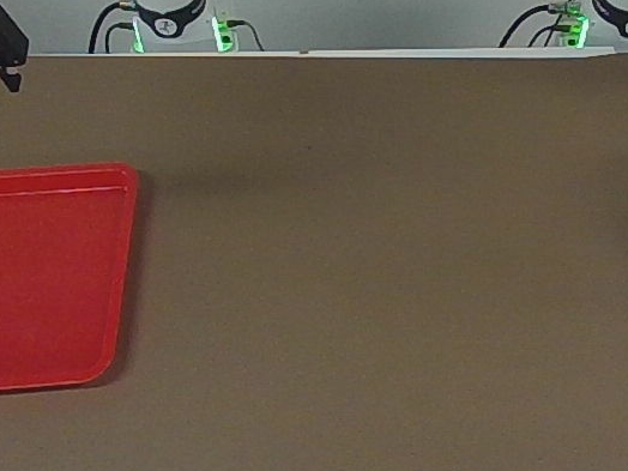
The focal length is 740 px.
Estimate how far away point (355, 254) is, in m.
1.016
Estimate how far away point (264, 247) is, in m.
1.021
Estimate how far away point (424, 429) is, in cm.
87.5
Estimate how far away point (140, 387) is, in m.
0.899
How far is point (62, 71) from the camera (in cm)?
121.0
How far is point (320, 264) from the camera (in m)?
1.006
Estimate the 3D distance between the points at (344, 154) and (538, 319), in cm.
38.5
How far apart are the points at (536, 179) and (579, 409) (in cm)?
35.2
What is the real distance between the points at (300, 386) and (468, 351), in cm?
21.5
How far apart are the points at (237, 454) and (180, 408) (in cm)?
9.3
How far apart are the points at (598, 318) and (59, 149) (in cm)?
82.5
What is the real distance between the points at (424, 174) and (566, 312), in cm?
29.2
